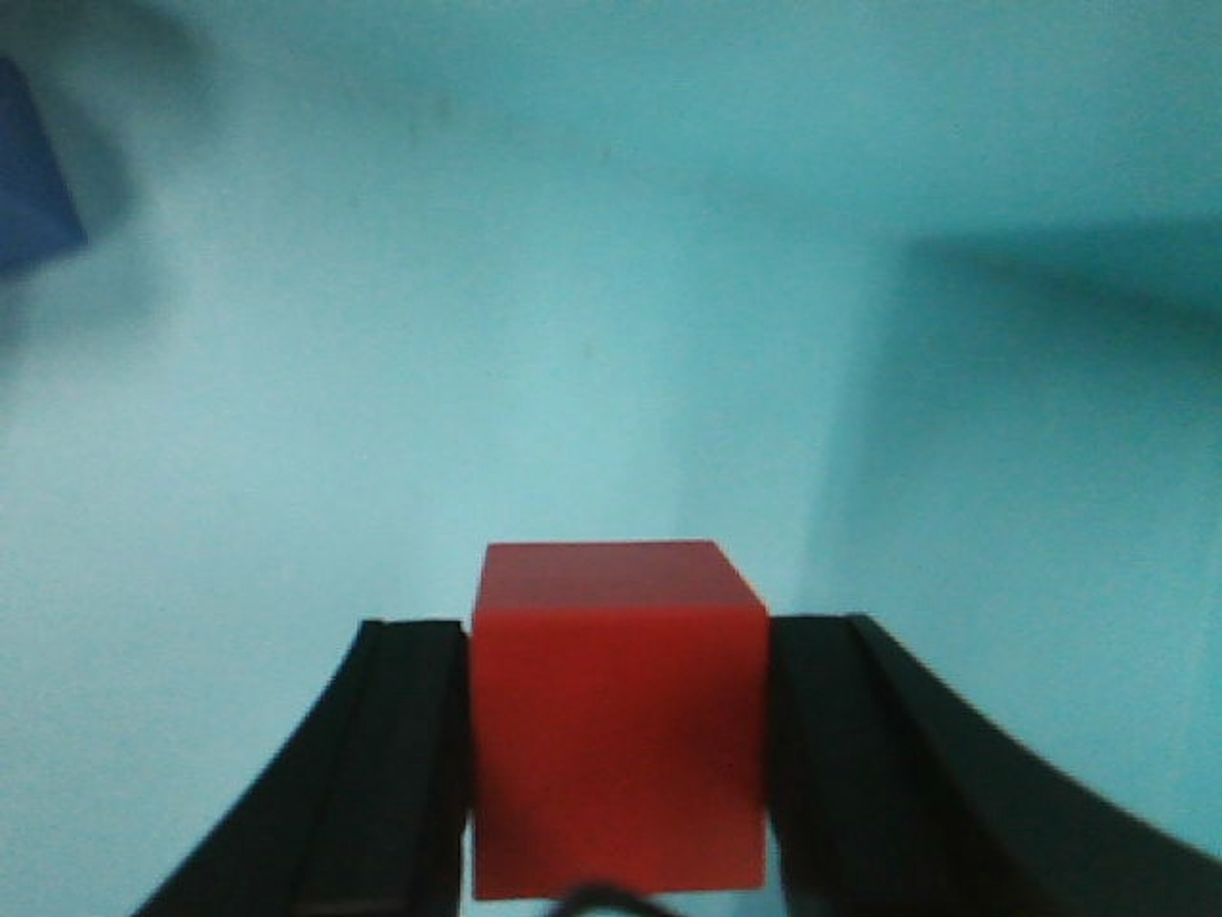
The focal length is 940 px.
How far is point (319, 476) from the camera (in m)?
0.181
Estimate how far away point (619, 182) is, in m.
0.188
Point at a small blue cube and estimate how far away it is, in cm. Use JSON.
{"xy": [41, 224], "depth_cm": 16.3}
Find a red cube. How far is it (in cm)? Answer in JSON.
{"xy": [621, 654], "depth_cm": 9.9}
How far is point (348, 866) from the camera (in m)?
0.071
